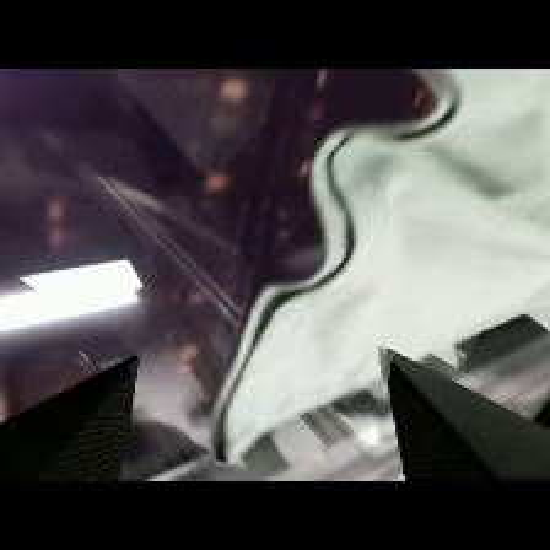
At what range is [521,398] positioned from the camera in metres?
0.613

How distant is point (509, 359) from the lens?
1.763 ft

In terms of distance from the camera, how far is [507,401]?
619mm

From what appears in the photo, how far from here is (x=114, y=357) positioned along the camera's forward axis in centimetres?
25.2

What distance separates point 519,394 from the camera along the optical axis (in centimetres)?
61.0

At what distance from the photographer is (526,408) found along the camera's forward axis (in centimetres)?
65.9

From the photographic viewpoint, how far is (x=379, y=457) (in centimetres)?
50.1

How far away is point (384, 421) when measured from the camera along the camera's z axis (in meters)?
0.451

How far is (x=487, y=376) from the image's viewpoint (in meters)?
0.530
